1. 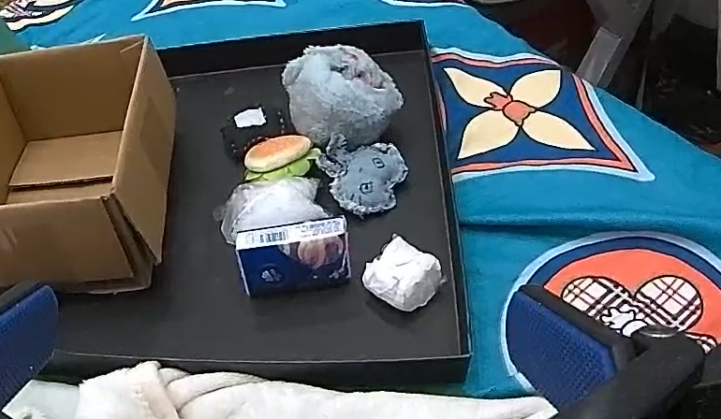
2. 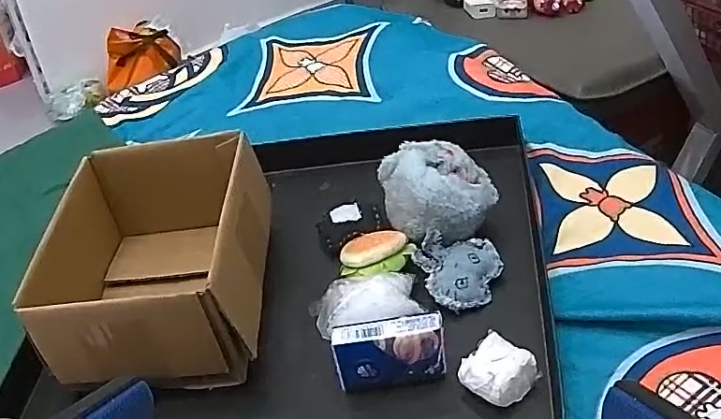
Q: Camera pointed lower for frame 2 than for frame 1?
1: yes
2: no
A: 2
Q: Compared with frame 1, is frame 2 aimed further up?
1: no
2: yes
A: 2
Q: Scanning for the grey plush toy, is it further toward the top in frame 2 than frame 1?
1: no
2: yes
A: 1
